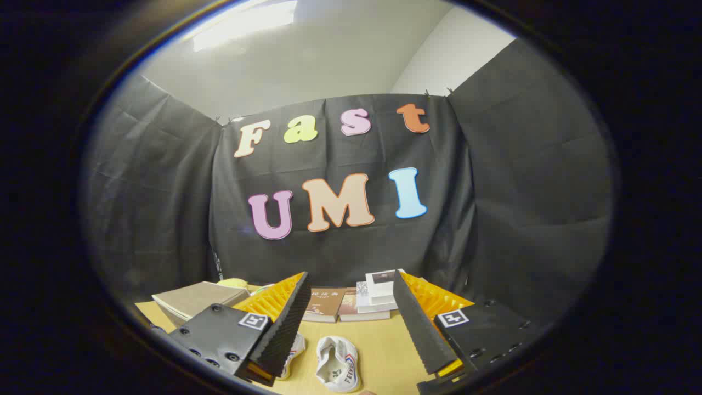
Point (367, 302) appears at a camera distance of 52 cm.
The estimated depth of point (303, 103) from the camera is 108 cm.
The real-world distance between point (207, 241) and point (349, 249) is approximately 93 cm.
The distance from point (367, 302) to point (378, 195) is 64 cm.
Seen from the camera, point (309, 120) lies at a depth of 105 cm.
Relative to the camera, point (378, 195) sits at a depth of 98 cm.
